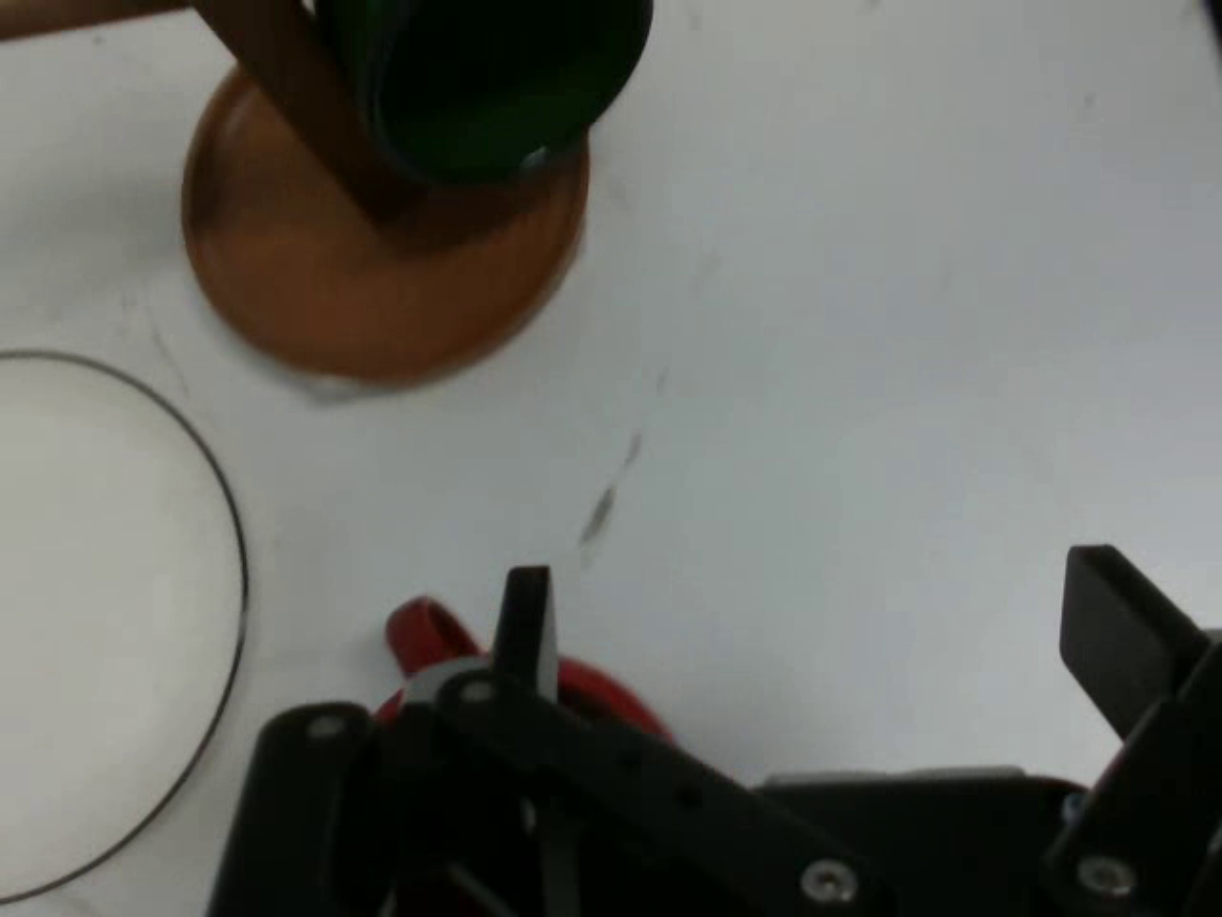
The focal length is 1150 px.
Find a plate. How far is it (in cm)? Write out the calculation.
Location: (96, 631)
Edges: (123, 375), (123, 843)
Size in the image = 843 − 375 = 468 px
Physical size ≈ 16.2 cm
Depth = focal length × physical size ÷ size in the image = 1150 × 16.2 ÷ 468 = 39.8 cm
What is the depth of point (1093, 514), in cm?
36.8
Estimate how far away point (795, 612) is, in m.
0.371
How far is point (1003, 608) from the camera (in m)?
0.365
